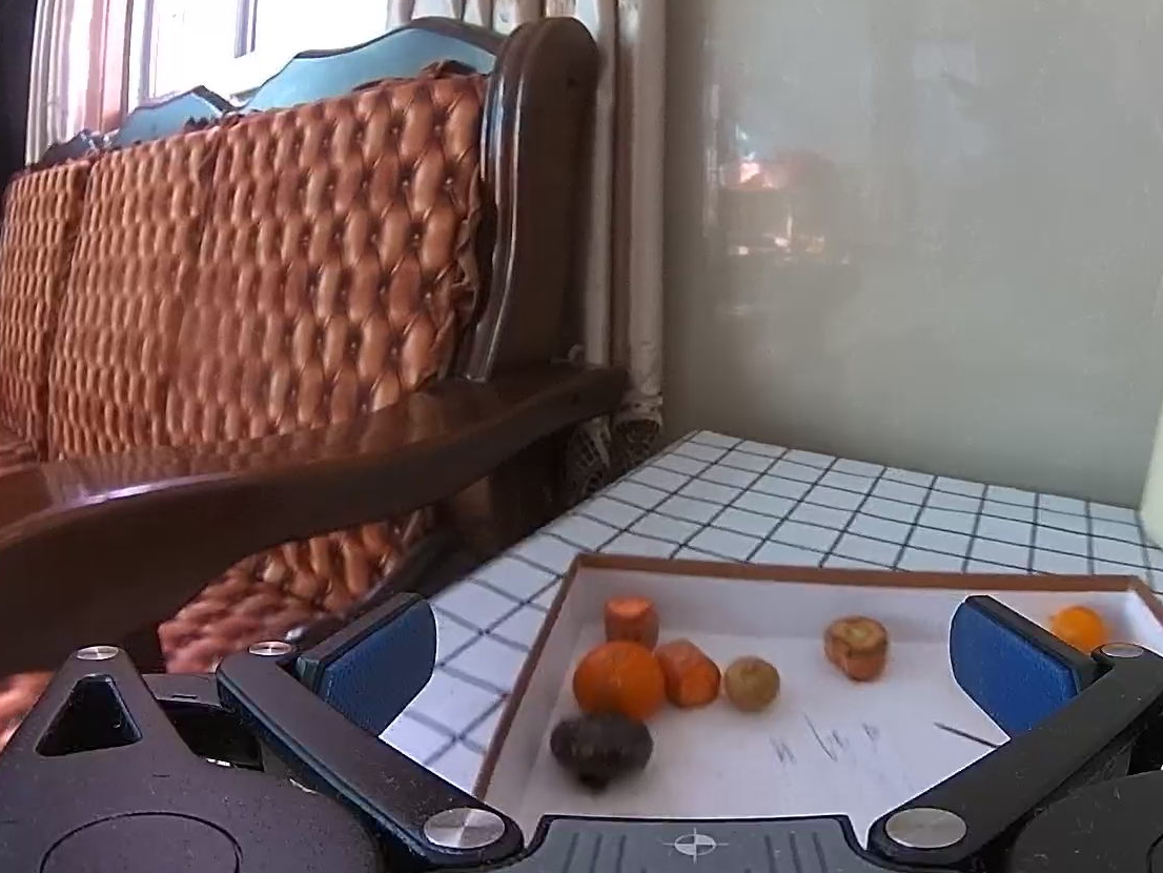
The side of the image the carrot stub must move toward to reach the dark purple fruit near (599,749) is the left.
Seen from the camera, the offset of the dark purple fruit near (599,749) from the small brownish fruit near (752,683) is 0.067 metres left, 0.009 metres down and 0.062 metres back.
